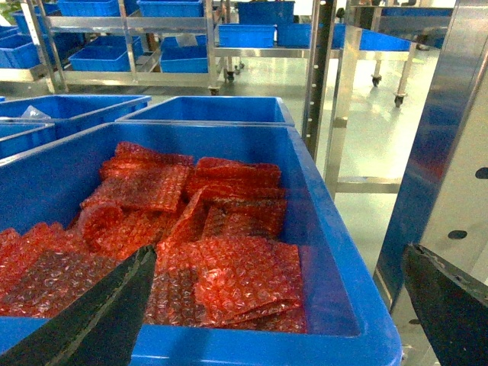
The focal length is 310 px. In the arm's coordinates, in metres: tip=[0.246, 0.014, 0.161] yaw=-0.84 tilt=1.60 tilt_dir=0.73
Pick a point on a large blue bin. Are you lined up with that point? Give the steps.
Large blue bin: pixel (351, 328)
Going straight down, the gripper lands at: (269, 344)
Gap right in the picture ≈ 0.039 m
Gap up in the picture ≈ 0.013 m
Picture right, in the arm's axes = (cos(yaw), sin(yaw)) = (cos(-0.84), sin(-0.84)) = (0.667, -0.745)
Picture up, in the arm's axes = (-sin(yaw), cos(yaw)) = (0.745, 0.667)
Move = gap right * picture right + gap up * picture up = 0.039 * (0.667, -0.745) + 0.013 * (0.745, 0.667) = (0.036, -0.020) m
Goal = tip + move = (0.246, 0.014) + (0.036, -0.020) = (0.282, -0.006) m
Distance to move = sqrt(0.036^2 + (-0.020)^2) = 0.041 m
Lined up (within 0.02 m)? 0.041 >= 0.02, so no
